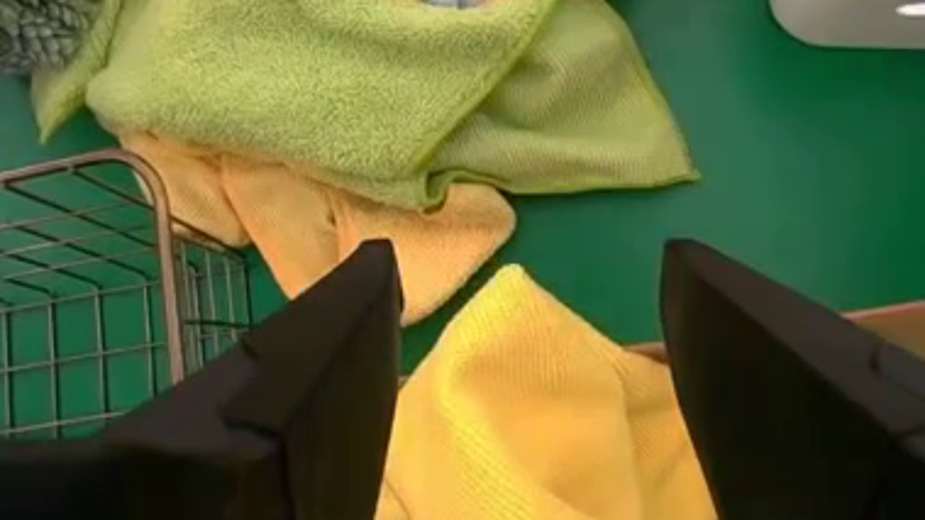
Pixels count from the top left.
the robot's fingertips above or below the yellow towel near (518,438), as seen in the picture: above
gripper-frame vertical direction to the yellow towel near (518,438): down
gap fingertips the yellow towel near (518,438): 13.2 cm
